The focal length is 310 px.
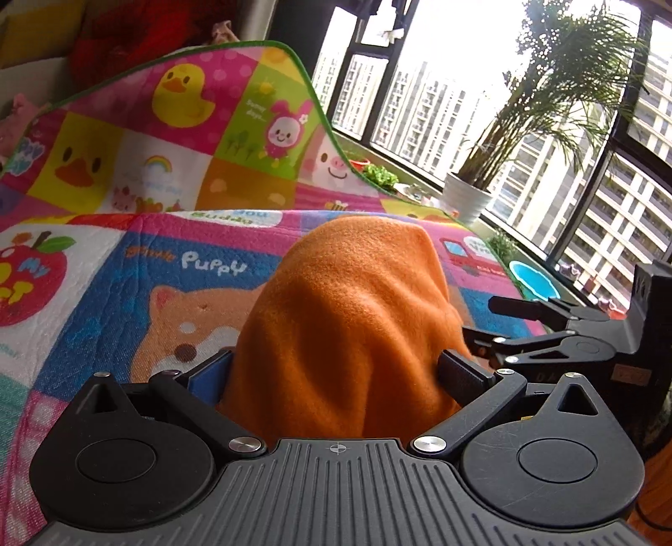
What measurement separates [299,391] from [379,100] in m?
3.054

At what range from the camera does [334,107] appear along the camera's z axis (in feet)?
10.353

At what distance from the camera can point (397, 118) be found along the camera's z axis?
100.28 inches

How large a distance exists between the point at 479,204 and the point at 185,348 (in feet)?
5.886

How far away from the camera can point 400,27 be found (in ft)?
6.932

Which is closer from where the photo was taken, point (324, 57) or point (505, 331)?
point (505, 331)

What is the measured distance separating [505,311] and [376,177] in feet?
7.317

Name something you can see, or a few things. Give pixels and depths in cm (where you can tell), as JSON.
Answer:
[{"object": "window", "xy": [420, 105]}, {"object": "colourful play mat", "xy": [126, 269], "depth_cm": 23.8}, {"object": "potted palm", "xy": [546, 105], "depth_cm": 127.0}, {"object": "bunched garment", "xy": [349, 319], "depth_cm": 11.5}]

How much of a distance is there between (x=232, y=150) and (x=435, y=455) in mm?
594

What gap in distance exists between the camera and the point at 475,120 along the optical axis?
6.530 ft

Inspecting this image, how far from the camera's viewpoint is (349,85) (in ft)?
9.511

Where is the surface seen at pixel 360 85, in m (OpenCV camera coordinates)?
(0.247, -1.972, 2.783)

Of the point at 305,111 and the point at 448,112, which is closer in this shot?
the point at 305,111

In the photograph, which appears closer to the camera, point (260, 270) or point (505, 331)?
point (260, 270)

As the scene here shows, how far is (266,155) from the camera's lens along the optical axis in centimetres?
58.4

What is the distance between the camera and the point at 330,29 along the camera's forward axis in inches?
114.12

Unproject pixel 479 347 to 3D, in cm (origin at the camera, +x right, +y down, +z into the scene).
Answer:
(9.1, 4.4, 18.3)

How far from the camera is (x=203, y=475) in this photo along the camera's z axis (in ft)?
0.161
